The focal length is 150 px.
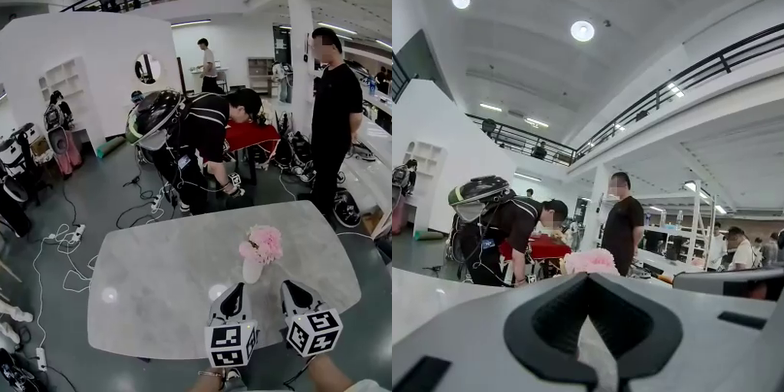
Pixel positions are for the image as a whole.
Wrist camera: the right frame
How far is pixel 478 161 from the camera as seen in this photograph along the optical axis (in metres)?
2.874

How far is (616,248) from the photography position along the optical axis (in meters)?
1.289

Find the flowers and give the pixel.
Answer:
[589, 261]

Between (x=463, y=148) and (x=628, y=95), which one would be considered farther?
(x=628, y=95)

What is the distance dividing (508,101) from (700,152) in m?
7.933

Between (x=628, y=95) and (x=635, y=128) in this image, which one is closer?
(x=635, y=128)

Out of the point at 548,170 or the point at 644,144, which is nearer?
the point at 644,144

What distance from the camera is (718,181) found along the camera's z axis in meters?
2.975

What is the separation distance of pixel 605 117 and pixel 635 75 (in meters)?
2.141

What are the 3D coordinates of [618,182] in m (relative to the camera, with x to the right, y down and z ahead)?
(0.335, -0.146, 1.588)

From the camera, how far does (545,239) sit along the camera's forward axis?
5.685 ft

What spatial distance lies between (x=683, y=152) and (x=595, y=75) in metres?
4.486

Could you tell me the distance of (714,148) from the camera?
2.022 m

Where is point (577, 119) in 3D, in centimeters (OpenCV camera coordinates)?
(-54.5, -381.3, 677.8)

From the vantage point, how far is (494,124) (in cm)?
440.6

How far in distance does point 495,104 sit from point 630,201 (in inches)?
330.73

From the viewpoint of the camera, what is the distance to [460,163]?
2.619m

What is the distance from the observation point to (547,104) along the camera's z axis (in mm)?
6163
